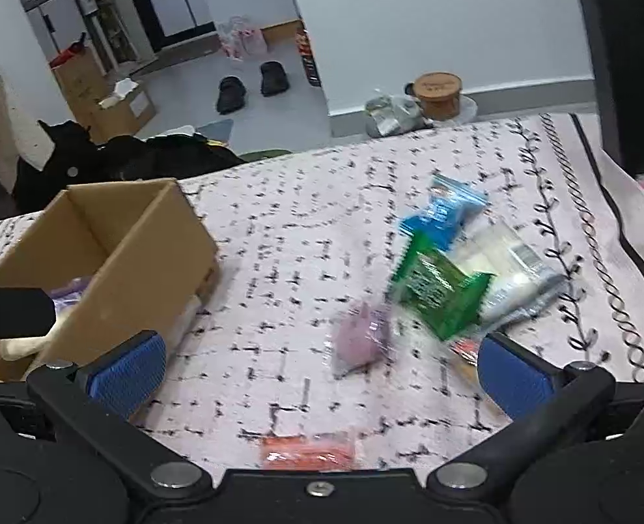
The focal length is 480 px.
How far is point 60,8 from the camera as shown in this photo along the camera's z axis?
2.366 metres

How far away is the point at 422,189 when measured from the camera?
1.367ft

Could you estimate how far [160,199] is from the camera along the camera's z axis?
350mm

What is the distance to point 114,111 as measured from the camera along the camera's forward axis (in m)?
1.905

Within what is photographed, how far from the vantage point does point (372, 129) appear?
4.302ft

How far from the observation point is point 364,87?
140.7 cm

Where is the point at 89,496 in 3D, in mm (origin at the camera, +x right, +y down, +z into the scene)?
(-28, 30, 50)

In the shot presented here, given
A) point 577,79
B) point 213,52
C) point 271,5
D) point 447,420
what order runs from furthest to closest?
point 213,52 → point 271,5 → point 577,79 → point 447,420

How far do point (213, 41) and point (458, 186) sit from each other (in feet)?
9.540

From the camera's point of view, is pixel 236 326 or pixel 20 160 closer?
pixel 236 326

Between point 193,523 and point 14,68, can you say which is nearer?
point 193,523

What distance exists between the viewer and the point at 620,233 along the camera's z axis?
11.48 inches

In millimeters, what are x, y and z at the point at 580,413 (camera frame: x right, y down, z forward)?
(44, 27, 73)

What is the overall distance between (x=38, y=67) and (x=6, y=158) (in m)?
0.633

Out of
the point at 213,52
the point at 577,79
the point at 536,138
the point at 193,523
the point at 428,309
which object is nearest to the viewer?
the point at 193,523

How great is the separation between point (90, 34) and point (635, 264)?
3.301m

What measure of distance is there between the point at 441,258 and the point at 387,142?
219 mm

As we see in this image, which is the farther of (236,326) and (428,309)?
(236,326)

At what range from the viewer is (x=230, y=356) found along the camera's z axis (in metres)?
0.349

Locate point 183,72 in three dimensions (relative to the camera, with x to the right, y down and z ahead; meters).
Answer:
(-0.792, -1.067, 2.553)

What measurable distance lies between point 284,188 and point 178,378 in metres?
0.227

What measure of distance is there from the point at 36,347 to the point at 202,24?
3140mm

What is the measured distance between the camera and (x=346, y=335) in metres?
0.308
